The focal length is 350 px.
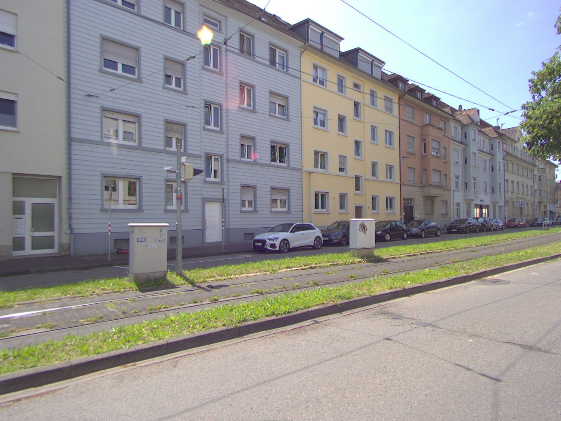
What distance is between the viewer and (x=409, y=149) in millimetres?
36855

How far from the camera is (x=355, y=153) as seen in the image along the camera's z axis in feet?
102

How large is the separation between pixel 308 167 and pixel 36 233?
16.9 metres

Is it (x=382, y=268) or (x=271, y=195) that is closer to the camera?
(x=382, y=268)

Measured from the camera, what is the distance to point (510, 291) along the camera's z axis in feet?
24.1

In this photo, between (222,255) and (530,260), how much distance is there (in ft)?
37.6

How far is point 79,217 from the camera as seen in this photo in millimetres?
14610

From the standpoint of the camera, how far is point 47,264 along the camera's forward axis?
479 inches

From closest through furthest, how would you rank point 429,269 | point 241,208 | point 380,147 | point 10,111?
point 429,269, point 10,111, point 241,208, point 380,147

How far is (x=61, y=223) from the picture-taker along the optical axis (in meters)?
14.2

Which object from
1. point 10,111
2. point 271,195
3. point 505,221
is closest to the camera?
point 10,111

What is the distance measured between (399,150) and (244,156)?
19889mm

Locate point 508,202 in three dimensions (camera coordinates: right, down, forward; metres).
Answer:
(40.54, -1.39, 62.39)

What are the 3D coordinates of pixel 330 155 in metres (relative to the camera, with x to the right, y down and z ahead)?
(3.91, -4.15, 27.08)

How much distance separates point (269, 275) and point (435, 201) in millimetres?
36483

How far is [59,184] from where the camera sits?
14.2m

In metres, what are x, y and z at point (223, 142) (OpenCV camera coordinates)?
(-3.36, -3.78, 20.09)

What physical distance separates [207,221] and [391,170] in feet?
69.5

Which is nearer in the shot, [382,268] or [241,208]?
[382,268]

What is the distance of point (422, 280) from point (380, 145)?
86.9 ft

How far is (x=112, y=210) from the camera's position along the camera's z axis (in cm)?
1553

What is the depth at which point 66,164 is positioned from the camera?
1423cm
